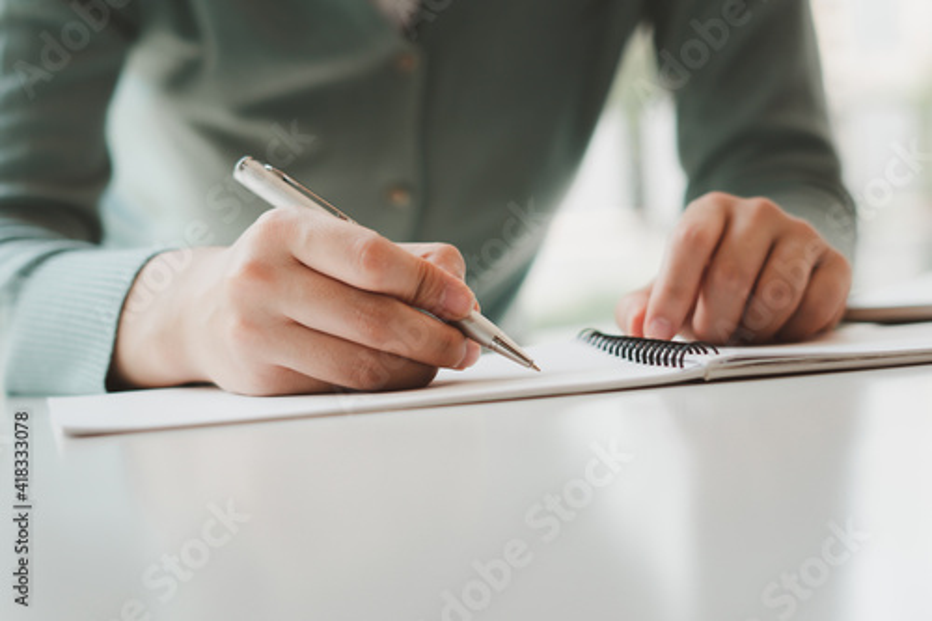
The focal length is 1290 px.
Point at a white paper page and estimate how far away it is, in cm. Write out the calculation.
Position in the image: (446, 390)
Edges: (54, 418), (698, 368)
Span in the image = sqrt((698 - 54)^2 + (418 - 368)^2) = 646 px
Physical span ≈ 21.9 cm
Distance = focal length * physical span / span in the image = 1290 * 21.9 / 646 = 43.7 cm
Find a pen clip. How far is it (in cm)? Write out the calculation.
Position in the image: (308, 193)
Edges: (263, 165), (355, 222)
Span in the image = sqrt((355 - 263)^2 + (222 - 165)^2) = 108 px
Physical span ≈ 3.9 cm
Distance = focal length * physical span / span in the image = 1290 * 3.9 / 108 = 46.6 cm
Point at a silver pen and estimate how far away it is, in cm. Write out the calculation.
Position in the image: (308, 198)
Edges: (241, 161), (539, 370)
Span in the image = sqrt((539 - 241)^2 + (370 - 161)^2) = 364 px
Physical span ≈ 12.9 cm
Distance = focal length * physical span / span in the image = 1290 * 12.9 / 364 = 45.7 cm
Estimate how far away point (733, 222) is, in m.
0.524
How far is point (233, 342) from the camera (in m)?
0.441
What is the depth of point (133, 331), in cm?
50.1
